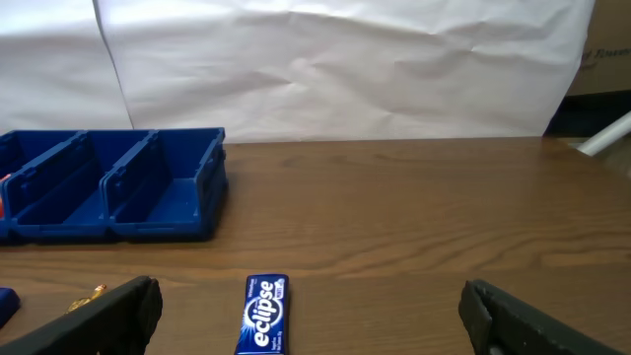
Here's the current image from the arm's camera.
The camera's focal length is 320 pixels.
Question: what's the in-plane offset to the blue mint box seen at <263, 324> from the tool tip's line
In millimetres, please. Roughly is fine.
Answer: 41 millimetres to the left / 145 millimetres down

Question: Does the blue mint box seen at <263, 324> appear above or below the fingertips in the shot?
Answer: below

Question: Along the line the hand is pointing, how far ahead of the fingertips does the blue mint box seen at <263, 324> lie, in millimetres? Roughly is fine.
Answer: 95 millimetres

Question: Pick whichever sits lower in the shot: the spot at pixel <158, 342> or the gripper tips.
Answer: the spot at pixel <158, 342>

